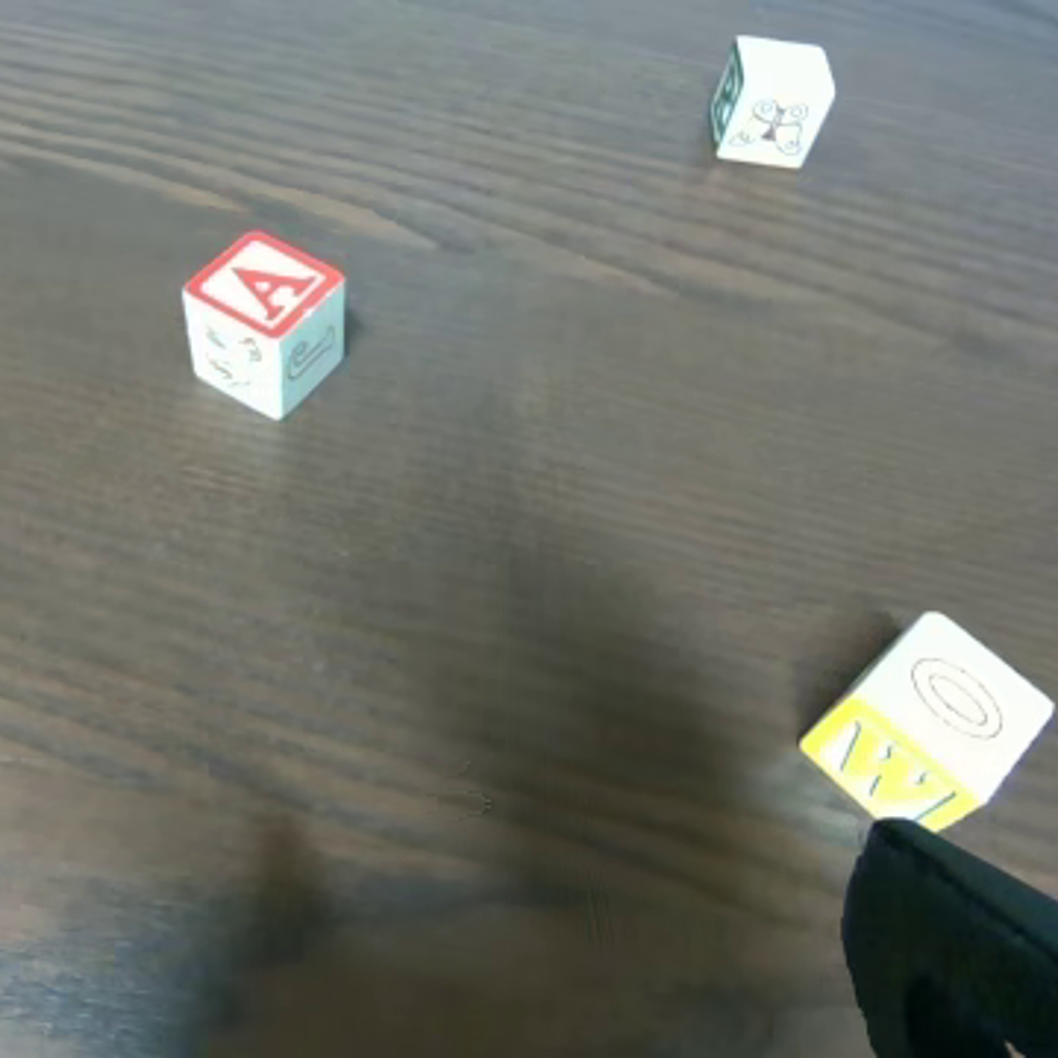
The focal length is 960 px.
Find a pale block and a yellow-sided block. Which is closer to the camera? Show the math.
Pale block: pixel (771, 101), depth ≈ 31.0 cm
Yellow-sided block: pixel (883, 768), depth ≈ 19.2 cm
Depths: 19.2 < 31.0
Closer to the camera: yellow-sided block
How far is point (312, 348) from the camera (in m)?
0.242
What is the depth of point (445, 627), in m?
0.220
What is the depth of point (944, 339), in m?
0.290
